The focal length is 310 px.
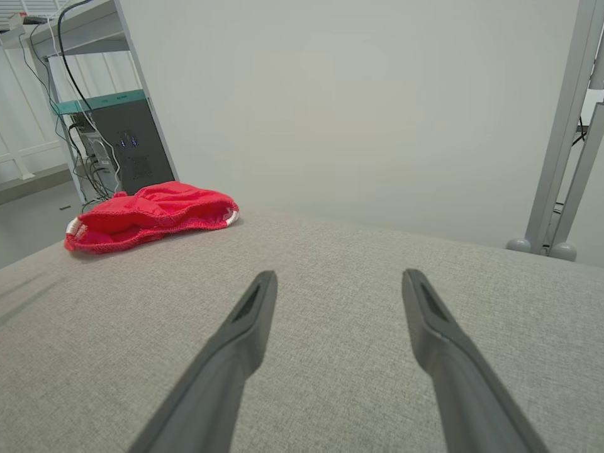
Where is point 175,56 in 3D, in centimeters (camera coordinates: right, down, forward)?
(-31.3, -42.3, 83.7)

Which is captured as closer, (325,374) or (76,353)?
(325,374)

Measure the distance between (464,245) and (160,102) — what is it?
0.935m

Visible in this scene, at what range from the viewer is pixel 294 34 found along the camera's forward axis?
632 millimetres

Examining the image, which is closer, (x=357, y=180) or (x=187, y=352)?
(x=187, y=352)

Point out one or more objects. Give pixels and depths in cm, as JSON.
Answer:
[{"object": "garment", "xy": [150, 213], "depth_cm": 39.5}, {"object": "metal frame post", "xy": [570, 126], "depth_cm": 43.6}]

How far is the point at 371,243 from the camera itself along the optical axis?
1.114ft

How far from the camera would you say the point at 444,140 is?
21.58 inches

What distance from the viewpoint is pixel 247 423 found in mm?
166

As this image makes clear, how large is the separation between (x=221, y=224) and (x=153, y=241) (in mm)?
85

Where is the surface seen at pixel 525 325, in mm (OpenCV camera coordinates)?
(156, 69, 196)

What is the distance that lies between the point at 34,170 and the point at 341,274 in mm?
2545

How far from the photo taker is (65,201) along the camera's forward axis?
6.541ft

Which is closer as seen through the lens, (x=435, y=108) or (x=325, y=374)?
(x=325, y=374)

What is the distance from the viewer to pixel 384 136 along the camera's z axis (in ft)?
2.006

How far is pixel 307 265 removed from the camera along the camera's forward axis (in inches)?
12.02

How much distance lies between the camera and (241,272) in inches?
12.11

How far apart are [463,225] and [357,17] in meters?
0.422
